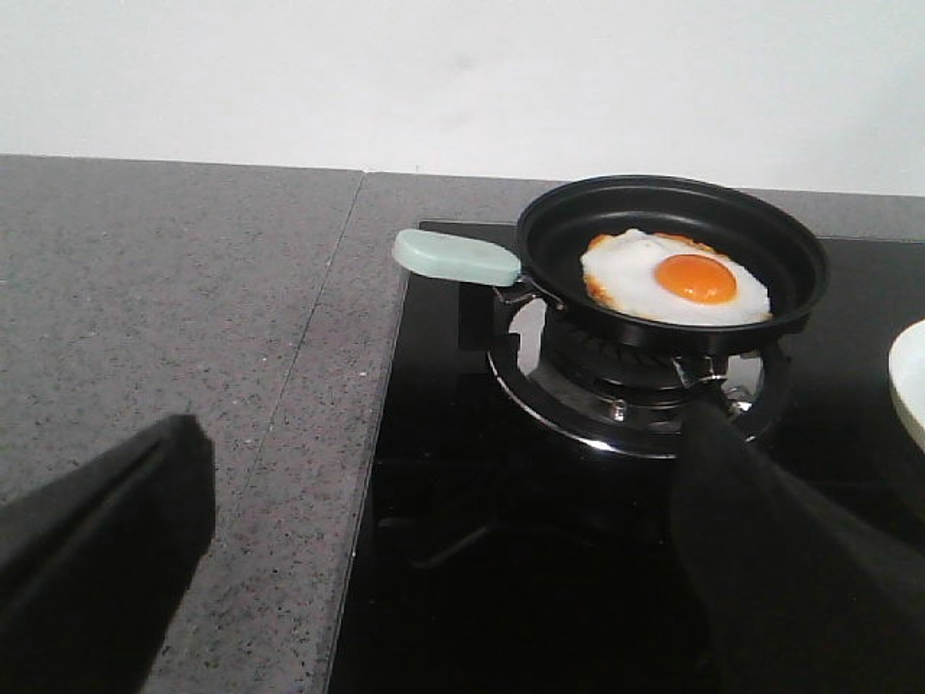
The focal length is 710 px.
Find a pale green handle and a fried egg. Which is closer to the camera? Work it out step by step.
Pale green handle: at (431, 253), depth ~ 31.5 cm
Fried egg: at (662, 278), depth ~ 38.4 cm
Compare the depths: 31.5 < 38.4
Closer: pale green handle
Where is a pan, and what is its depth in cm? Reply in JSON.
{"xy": [724, 217], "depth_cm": 44.4}
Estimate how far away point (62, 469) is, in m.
0.36
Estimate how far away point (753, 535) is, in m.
0.09
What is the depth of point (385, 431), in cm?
38.5
